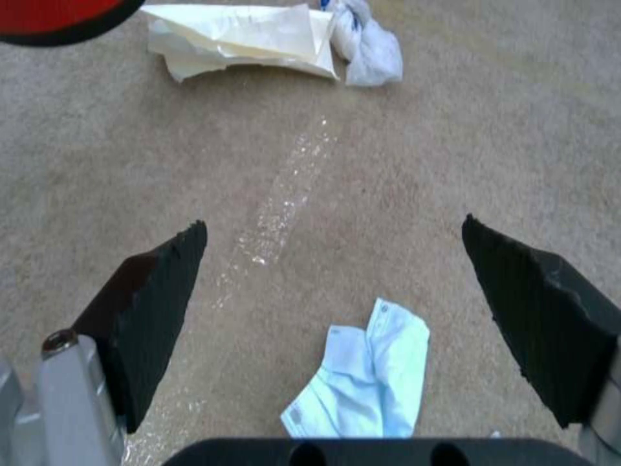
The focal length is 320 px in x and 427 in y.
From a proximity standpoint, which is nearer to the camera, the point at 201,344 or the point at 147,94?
the point at 201,344

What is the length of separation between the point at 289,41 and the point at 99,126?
0.24 meters

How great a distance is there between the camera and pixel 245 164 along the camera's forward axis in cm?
35.3

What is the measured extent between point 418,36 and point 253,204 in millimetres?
363

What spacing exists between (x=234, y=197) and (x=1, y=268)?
204 millimetres

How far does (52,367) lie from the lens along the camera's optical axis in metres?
0.06

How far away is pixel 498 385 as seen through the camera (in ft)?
0.88

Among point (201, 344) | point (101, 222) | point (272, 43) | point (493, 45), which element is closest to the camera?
point (201, 344)

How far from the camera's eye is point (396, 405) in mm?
223

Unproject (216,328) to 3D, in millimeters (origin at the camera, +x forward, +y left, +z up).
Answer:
(269, 81, -61)

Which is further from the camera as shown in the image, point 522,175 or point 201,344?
point 522,175

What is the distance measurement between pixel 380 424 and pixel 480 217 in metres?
0.22

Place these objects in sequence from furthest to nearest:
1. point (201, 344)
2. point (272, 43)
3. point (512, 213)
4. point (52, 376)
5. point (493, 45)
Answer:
point (493, 45) > point (272, 43) > point (512, 213) > point (201, 344) > point (52, 376)

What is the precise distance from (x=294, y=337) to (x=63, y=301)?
198 millimetres

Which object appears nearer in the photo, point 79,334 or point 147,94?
point 79,334

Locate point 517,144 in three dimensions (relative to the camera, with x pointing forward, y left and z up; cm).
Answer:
(41.2, -27.0, 8.7)

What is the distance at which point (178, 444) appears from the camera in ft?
0.75

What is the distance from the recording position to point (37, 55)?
0.40 metres

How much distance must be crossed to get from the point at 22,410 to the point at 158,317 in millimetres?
29

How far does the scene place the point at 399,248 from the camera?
32.3 centimetres

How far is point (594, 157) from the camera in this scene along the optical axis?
0.41m

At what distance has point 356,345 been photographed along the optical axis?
25.8 centimetres

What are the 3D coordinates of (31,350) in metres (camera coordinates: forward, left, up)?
(0.247, 0.220, -0.070)
